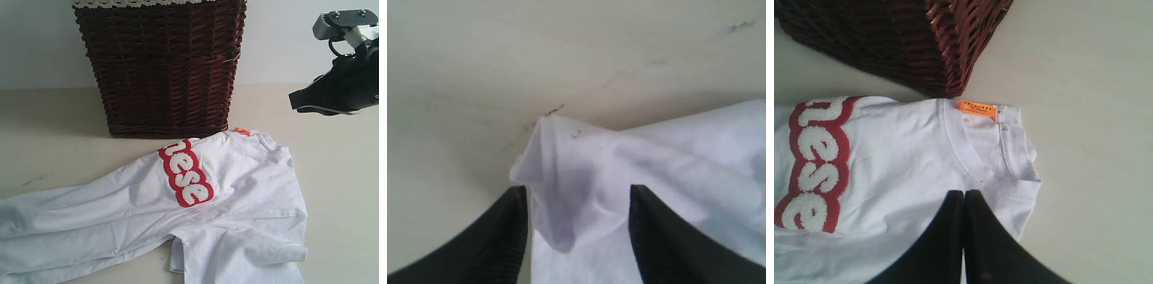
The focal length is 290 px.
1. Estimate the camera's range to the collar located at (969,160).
From the lens, the collar located at (969,160) is about 304mm away.
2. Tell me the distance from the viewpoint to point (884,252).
From where the picture was taken, point (884,252) is about 271mm away.
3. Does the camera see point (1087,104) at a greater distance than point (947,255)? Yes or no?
Yes.
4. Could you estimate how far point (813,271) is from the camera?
Point (813,271) is at a depth of 269mm.
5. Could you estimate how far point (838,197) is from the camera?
The range from the camera to point (838,197) is 282mm.
